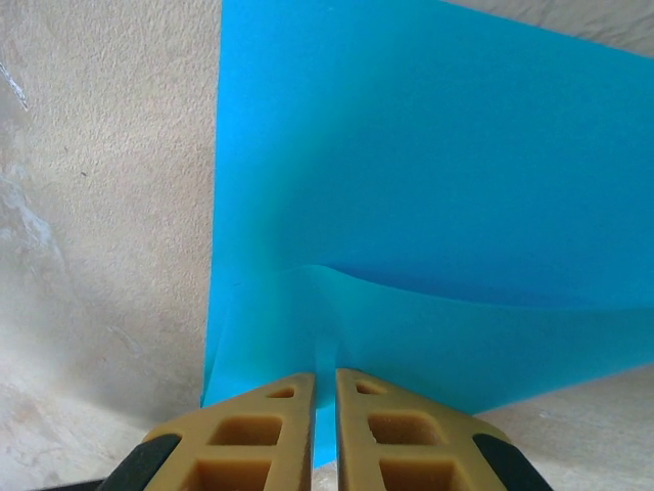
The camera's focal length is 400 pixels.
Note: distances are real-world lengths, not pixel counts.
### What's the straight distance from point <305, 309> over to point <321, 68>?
I'd say 4.6 cm.

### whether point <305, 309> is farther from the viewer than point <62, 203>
No

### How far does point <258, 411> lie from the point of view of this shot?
The camera is 7.2 cm from point <258, 411>.

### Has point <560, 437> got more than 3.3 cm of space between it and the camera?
Yes

